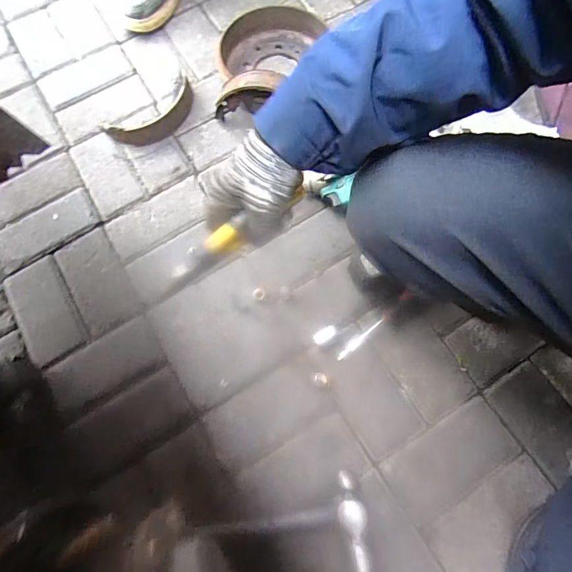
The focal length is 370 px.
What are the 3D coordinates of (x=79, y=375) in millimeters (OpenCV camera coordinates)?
(-338, 147, 606)

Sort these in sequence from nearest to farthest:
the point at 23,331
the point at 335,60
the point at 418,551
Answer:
the point at 335,60
the point at 418,551
the point at 23,331

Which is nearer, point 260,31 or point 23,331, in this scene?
point 23,331

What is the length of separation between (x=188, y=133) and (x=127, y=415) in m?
0.547

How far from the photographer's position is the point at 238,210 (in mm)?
358

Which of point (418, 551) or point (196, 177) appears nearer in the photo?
point (418, 551)

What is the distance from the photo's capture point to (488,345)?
23.85 inches

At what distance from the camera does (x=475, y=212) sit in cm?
31.3

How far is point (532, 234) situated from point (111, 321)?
2.012 feet

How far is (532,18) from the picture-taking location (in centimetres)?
22.8

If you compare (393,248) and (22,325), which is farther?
(22,325)

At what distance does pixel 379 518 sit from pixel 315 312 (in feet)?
1.033

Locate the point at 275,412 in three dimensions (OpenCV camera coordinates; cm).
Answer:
(-1.6, 20.1, 58.8)

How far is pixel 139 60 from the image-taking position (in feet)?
2.707

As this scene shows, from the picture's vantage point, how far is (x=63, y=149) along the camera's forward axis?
0.768 m

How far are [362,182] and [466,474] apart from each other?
0.463 m

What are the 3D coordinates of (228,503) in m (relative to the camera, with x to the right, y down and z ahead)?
(-0.083, 0.312, 0.532)

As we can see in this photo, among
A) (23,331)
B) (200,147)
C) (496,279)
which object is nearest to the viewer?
(496,279)

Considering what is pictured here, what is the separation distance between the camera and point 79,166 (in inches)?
29.56

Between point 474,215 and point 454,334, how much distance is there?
350mm

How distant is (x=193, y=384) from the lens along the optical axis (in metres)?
0.593

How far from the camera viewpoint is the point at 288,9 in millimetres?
770

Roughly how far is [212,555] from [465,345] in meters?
0.506
